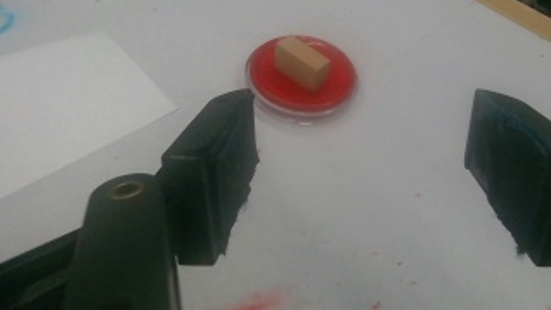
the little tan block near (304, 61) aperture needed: 23 mm
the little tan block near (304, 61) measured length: 39 mm
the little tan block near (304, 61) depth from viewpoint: 240 mm
